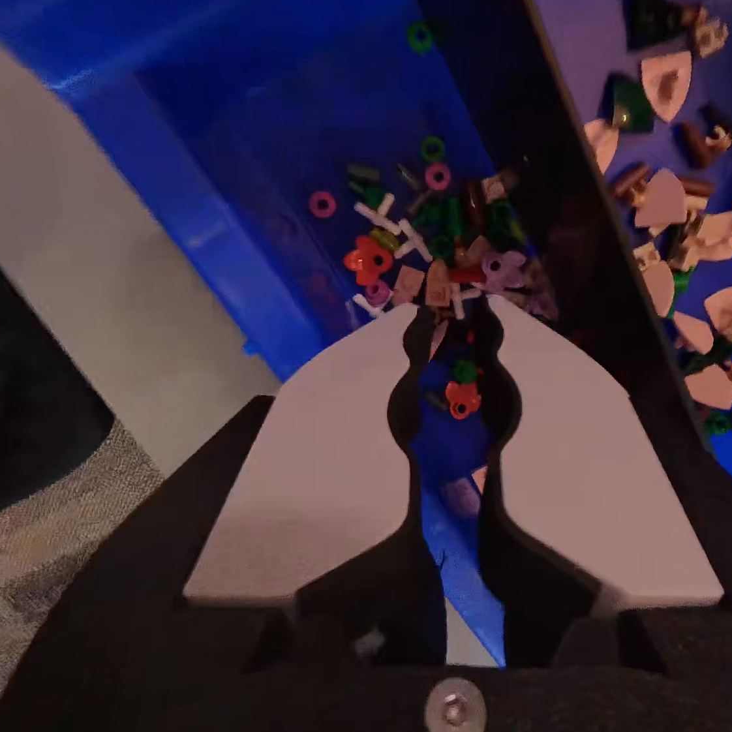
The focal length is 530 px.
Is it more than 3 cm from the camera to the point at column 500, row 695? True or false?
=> true
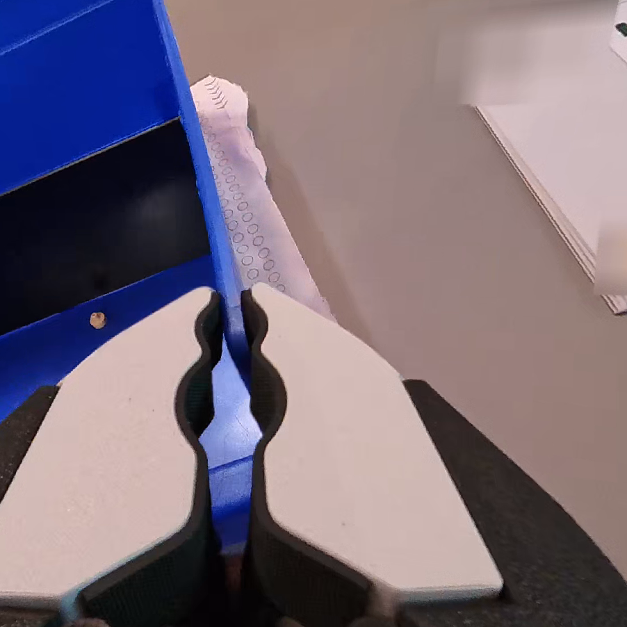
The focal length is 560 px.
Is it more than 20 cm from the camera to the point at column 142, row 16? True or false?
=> true
